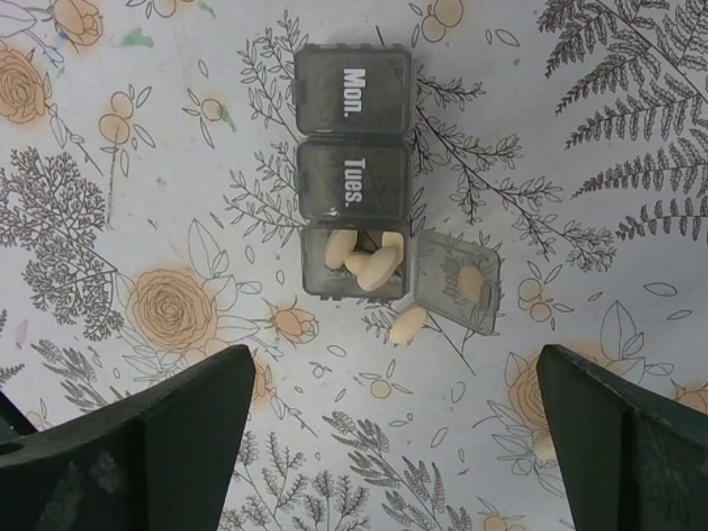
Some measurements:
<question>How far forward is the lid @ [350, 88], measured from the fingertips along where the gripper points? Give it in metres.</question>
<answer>About 0.075 m</answer>
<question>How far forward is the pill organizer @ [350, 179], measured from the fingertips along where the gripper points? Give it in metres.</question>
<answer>About 0.060 m</answer>
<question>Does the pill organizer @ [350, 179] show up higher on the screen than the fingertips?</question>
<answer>Yes</answer>
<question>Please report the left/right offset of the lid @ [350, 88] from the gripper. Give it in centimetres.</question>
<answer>Left 1.3 cm</answer>
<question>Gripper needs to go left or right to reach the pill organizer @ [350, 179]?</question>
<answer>Left</answer>
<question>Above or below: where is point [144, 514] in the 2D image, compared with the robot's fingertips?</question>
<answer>Below</answer>
